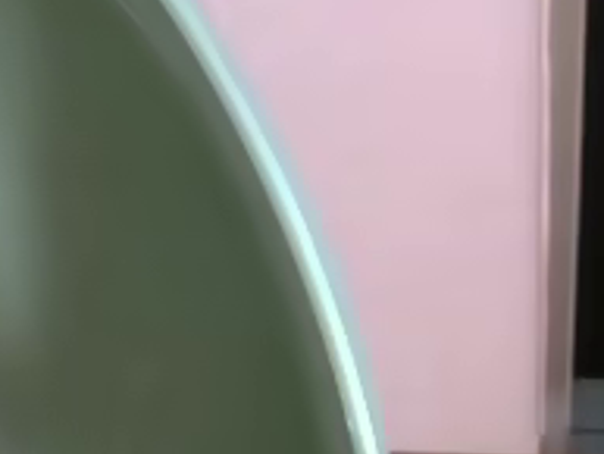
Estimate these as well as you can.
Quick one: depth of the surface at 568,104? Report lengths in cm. 61.6cm
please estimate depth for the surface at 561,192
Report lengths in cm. 66.9cm
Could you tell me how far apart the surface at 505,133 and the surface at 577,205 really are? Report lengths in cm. 10.9cm
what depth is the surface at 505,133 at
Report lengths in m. 0.626m
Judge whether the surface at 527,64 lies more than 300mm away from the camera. yes
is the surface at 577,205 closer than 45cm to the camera no
